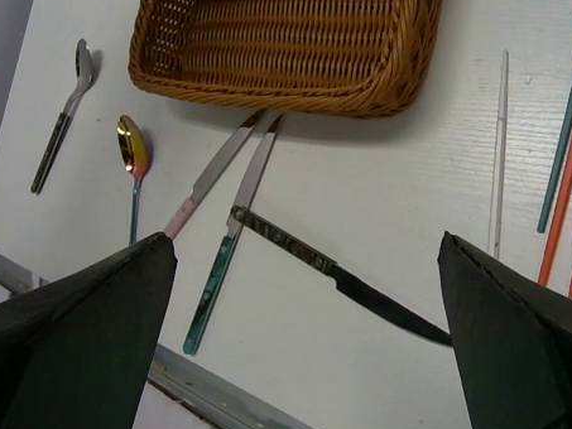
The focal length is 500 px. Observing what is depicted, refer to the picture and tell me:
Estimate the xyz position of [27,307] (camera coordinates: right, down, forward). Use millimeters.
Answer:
(-46, 16, 93)

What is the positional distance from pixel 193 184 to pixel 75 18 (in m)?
0.36

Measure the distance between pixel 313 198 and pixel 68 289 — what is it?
320 mm

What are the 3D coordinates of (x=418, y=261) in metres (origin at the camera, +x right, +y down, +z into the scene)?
(0.095, 0.034, 0.351)

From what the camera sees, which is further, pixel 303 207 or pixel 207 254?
pixel 207 254

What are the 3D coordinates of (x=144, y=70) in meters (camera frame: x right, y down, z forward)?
(-0.136, -0.140, 0.482)

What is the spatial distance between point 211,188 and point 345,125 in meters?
0.15

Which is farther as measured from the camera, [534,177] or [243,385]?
[243,385]

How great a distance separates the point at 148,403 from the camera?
0.50 metres

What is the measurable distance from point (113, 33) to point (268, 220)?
0.36m

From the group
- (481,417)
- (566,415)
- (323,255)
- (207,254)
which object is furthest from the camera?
(207,254)

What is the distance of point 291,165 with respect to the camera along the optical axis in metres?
0.43

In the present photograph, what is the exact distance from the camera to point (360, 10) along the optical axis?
0.40 m

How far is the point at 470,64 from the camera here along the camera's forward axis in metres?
0.34

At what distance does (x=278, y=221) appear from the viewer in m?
0.43

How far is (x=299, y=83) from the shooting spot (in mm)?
426

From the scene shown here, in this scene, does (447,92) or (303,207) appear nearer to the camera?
(447,92)

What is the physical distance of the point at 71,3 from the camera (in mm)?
696

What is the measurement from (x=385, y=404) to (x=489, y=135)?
8.03 inches

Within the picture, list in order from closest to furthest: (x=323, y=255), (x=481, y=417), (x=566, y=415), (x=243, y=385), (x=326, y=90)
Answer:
1. (x=566, y=415)
2. (x=481, y=417)
3. (x=326, y=90)
4. (x=323, y=255)
5. (x=243, y=385)

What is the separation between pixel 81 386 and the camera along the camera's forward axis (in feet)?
0.32

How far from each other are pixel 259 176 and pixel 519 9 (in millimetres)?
249

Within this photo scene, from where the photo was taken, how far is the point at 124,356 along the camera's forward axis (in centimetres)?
11.7
